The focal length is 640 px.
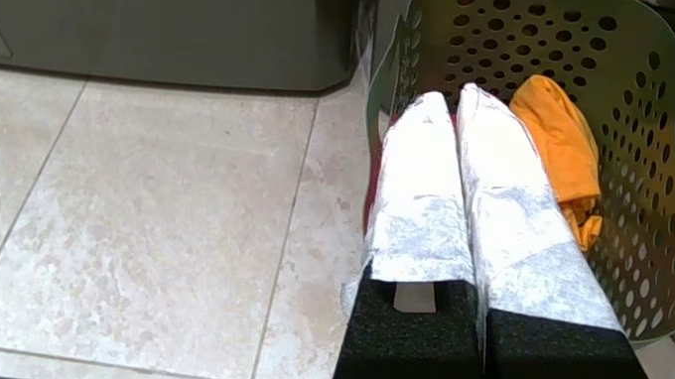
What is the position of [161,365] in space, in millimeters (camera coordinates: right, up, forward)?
(-195, -197, 769)

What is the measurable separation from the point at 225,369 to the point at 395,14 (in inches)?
17.95

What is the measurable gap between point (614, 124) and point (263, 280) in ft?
1.500

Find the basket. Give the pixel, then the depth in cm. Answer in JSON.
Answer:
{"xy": [636, 75], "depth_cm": 66.1}

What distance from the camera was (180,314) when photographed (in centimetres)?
79.5

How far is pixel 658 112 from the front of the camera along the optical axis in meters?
0.610

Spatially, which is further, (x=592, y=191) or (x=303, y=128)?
(x=303, y=128)

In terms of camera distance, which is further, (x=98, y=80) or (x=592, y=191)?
(x=98, y=80)

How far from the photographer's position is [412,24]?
64.0 centimetres

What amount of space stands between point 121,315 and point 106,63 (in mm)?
335

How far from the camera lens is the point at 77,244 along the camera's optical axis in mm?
834

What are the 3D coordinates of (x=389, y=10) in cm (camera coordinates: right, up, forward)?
(6.4, 21.6, 76.2)

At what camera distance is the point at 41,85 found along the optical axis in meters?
0.941

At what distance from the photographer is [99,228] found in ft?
2.766

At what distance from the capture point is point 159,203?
85.9cm

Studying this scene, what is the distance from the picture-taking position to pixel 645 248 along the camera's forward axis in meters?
0.589

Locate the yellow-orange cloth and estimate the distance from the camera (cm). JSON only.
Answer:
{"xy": [557, 143], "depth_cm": 70.9}

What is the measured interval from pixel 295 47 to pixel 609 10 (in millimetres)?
393
